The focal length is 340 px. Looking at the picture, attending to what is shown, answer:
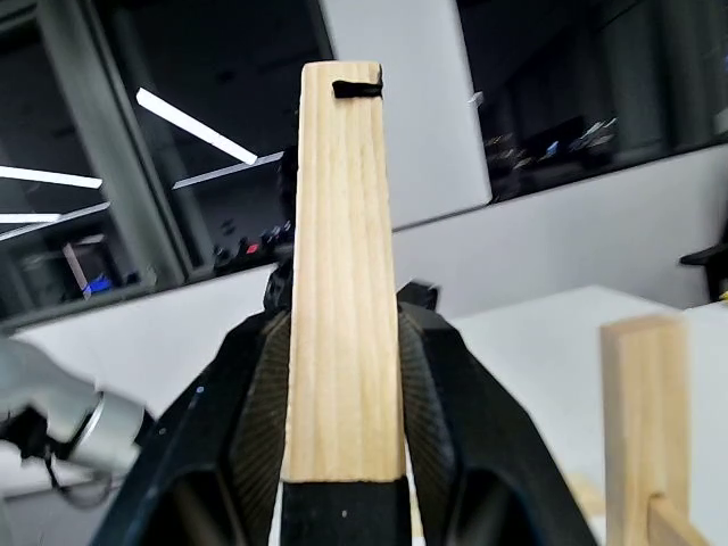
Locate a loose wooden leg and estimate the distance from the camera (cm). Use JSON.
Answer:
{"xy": [341, 229], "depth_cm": 9.9}

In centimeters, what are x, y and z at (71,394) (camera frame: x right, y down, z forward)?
(-23.9, 8.5, 29.2)

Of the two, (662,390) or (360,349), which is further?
(662,390)

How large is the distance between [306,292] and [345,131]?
0.06 meters

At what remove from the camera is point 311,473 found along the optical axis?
7.7cm

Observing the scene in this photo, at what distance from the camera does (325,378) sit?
8.5cm

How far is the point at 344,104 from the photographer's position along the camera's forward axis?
11.5 cm

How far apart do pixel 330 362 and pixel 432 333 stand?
26 millimetres

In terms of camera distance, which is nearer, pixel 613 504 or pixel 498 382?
pixel 498 382

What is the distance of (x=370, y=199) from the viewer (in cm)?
10.3

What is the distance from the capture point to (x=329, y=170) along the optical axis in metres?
0.11

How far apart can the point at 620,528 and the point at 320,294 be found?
22.9 cm

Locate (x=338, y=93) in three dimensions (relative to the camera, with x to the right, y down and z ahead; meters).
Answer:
(-0.005, -0.068, 0.117)

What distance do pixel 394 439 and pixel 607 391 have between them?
170 mm

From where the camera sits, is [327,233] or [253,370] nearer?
[253,370]

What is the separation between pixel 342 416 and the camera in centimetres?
8.1

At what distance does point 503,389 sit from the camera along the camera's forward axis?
64mm

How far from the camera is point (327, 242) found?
9.8cm
